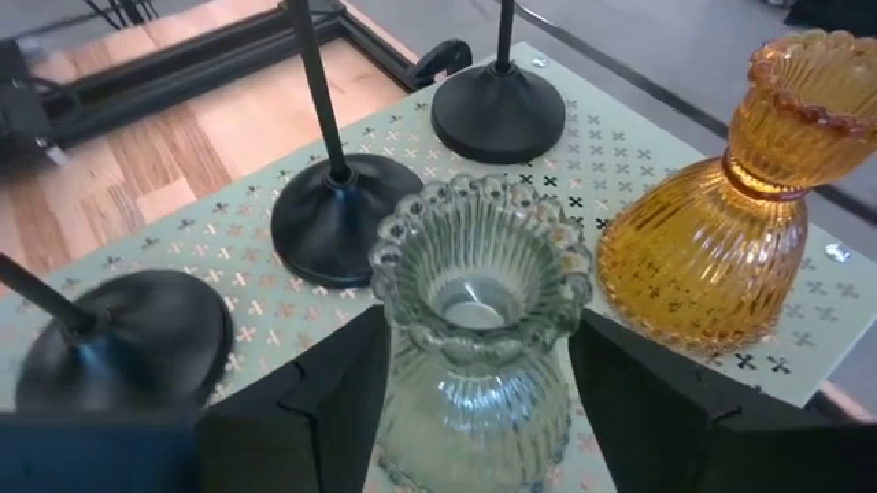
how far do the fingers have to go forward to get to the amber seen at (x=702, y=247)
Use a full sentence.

The fingertips would come level with the amber seen at (x=702, y=247) after a forward move of 36 millimetres.

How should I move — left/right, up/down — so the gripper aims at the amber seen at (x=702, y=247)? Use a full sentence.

Depth aside, aligning with the amber seen at (x=702, y=247) needs a move of 72 millimetres to the right and 7 millimetres up.

